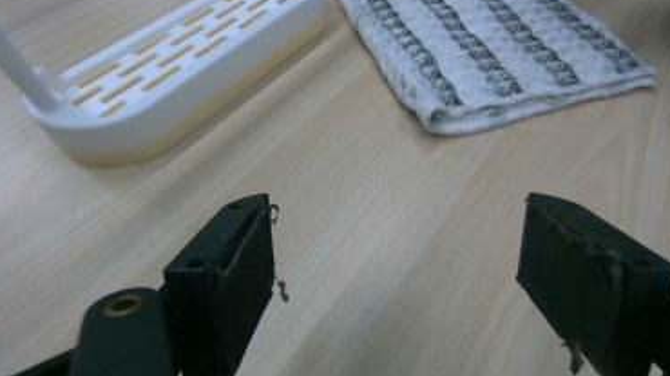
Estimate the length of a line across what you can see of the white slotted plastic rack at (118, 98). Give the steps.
Actual span ≈ 14.9 cm
Edge pixels: (49, 133), (326, 4)
Apparent span = √((326 − 49)² + (133 − 4)²) = 306 px
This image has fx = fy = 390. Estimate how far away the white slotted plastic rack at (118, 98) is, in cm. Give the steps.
Depth = focal length × actual span ÷ apparent span = 390 × 14.9 ÷ 306 = 19.0 cm
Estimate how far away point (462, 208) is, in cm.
16.3
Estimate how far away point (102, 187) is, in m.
0.164
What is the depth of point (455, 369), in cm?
12.6
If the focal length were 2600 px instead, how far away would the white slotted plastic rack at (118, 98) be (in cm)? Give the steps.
Depth = focal length × actual span ÷ apparent span = 2600 × 14.9 ÷ 306 = 126.6 cm
